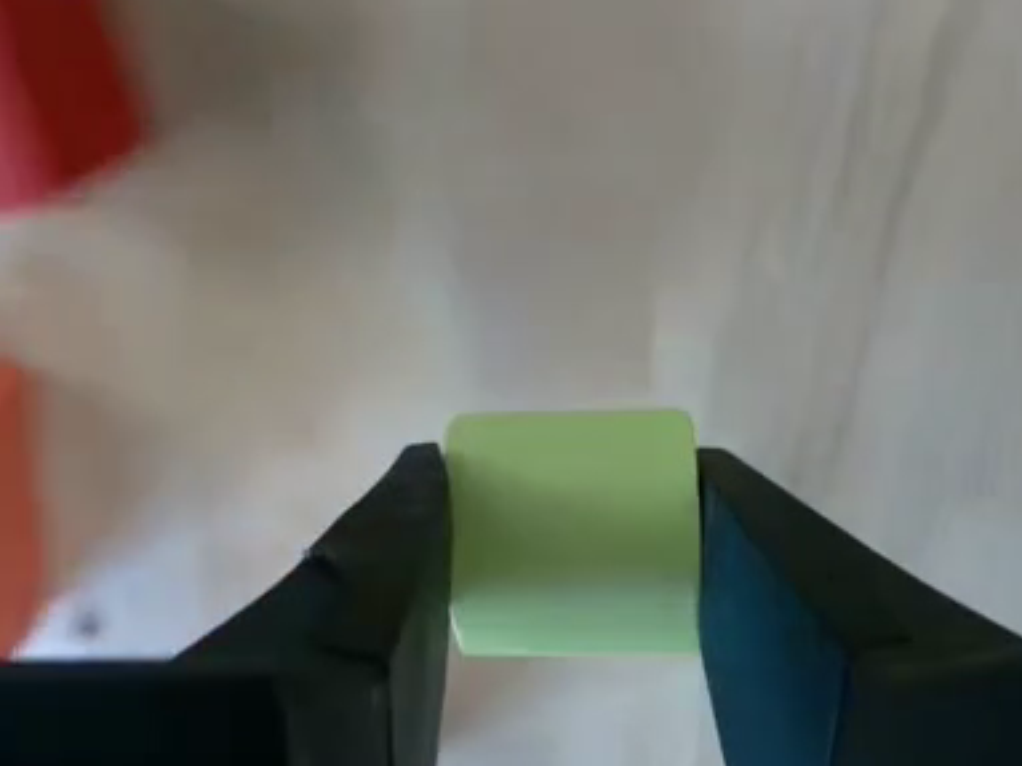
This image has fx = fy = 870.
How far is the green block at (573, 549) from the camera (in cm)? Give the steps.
Actual size: about 2.8 cm
Edges: (571, 415), (576, 655)
Size in the image = sqrt((576 - 571)^2 + (655 - 415)^2) = 240 px
Distance = focal length * actual size / size in the image = 870 * 2.8 / 240 = 10.2 cm
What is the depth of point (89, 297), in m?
0.15
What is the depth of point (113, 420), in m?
0.16
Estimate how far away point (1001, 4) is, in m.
0.11
